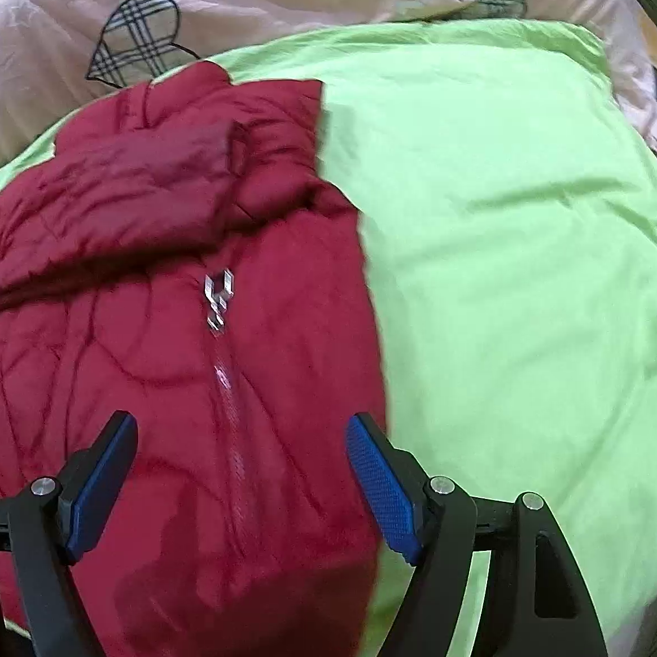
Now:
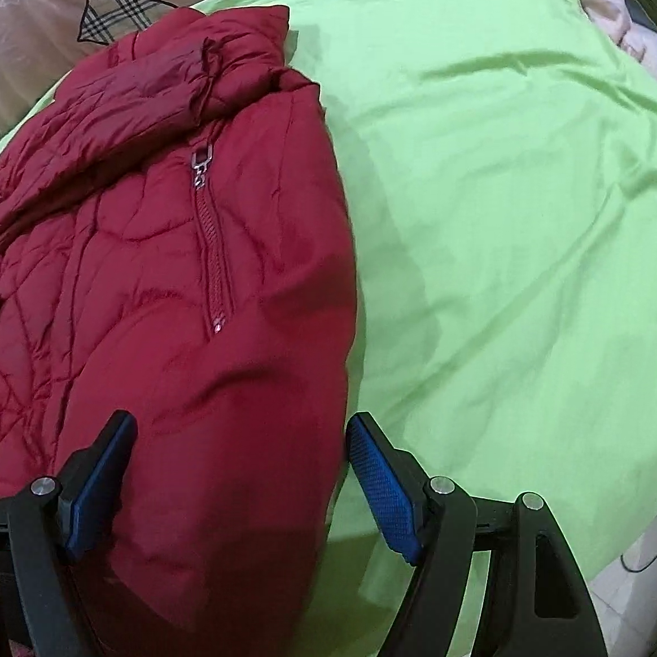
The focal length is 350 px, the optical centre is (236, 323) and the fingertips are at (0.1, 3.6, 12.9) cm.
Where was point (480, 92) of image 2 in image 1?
[526, 235]
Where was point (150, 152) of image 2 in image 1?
[159, 257]
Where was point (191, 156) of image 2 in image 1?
[206, 281]
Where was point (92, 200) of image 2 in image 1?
[89, 296]
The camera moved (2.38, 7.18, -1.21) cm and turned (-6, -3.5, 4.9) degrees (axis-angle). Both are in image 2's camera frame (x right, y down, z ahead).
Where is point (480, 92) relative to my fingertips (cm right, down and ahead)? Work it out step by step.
In image 1: (526, 235)
Lens distortion: too large to triangulate
Depth by eye ~ 16.1 cm
Right of the camera ~ 17.4 cm
Down from the camera ~ -16.4 cm
Offset = (right, down, depth) - fingertips = (17.4, -16.4, 16.1) - (0.1, 3.6, 12.9) = (17.3, -20.0, 3.2) cm
Between the fingers? no
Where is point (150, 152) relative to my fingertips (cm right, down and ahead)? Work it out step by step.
In image 1: (159, 257)
Lens distortion: too large to triangulate
Depth by eye ~ 26.0 cm
Right of the camera ~ -7.1 cm
Down from the camera ~ -14.3 cm
Offset = (right, down, depth) - fingertips = (-7.1, -14.3, 26.0) - (0.1, 3.6, 12.9) = (-7.2, -17.9, 13.1) cm
Between the fingers? no
